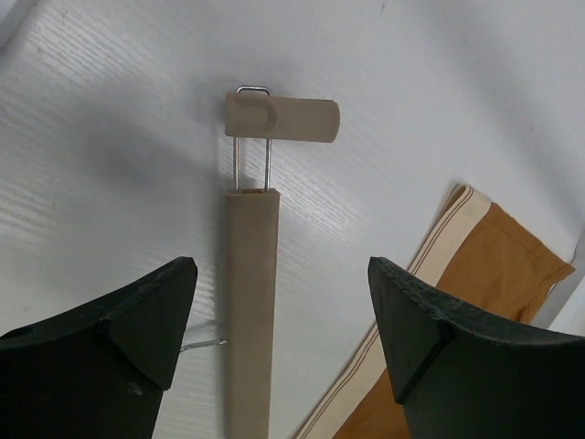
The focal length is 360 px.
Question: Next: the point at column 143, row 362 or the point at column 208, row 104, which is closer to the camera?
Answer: the point at column 143, row 362

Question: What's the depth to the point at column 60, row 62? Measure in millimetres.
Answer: approx. 154 mm

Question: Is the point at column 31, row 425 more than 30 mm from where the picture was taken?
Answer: yes

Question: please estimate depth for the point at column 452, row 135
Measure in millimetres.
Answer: approx. 265 mm

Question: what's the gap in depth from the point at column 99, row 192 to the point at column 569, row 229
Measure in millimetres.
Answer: approx. 203 mm

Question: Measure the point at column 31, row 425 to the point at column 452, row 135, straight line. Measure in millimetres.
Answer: approx. 279 mm

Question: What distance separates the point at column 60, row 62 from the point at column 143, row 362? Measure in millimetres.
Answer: approx. 136 mm

